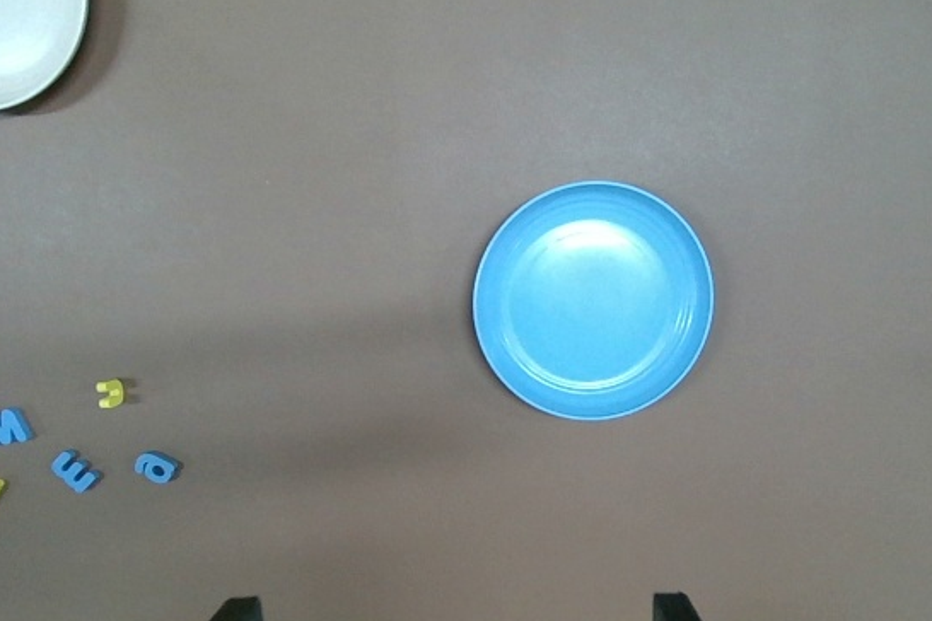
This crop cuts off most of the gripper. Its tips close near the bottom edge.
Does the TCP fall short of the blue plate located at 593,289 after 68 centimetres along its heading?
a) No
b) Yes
a
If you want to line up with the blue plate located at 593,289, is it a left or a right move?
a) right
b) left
a
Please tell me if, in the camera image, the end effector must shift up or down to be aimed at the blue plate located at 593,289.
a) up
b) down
a
